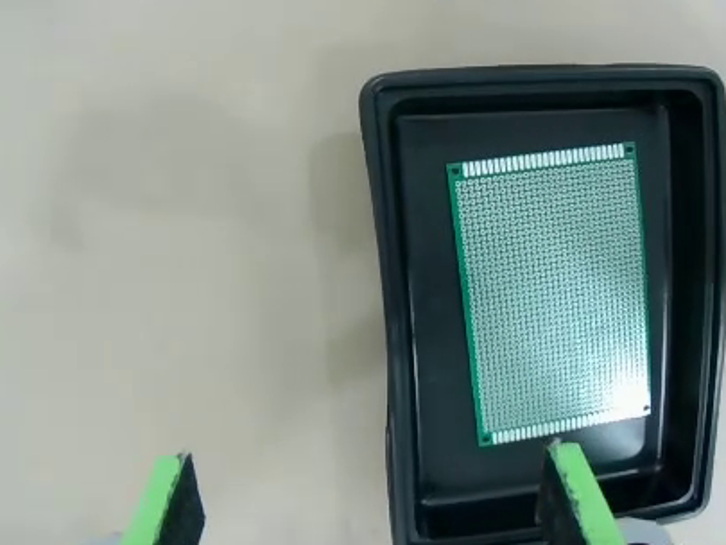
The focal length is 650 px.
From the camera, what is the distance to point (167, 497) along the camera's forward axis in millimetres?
126

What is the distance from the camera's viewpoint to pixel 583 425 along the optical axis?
0.268 meters

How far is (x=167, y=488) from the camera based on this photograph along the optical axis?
129 millimetres

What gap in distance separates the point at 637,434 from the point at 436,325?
0.360ft

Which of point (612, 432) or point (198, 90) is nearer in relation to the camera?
point (198, 90)

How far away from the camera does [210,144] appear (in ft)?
0.797

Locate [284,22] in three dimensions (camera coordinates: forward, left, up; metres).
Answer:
(0.235, 0.030, 0.096)

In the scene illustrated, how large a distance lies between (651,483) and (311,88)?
227 mm

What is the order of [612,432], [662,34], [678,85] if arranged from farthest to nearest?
[612,432]
[662,34]
[678,85]

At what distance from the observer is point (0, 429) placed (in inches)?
10.36

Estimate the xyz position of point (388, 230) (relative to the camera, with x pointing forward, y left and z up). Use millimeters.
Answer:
(219, -9, 14)

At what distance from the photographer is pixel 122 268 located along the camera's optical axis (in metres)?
0.251

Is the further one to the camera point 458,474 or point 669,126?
point 458,474

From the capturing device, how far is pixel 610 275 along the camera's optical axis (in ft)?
0.837

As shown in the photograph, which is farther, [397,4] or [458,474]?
[458,474]

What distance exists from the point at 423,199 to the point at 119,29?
139mm

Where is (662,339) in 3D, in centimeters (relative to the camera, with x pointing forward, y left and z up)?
(26.1, -13.0, -3.0)

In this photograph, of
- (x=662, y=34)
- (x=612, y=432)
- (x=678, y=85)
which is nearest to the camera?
(x=678, y=85)

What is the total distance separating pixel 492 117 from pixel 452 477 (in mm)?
151

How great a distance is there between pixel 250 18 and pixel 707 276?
20.6 centimetres

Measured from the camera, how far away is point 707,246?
0.230m

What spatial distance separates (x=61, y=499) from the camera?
0.886 feet
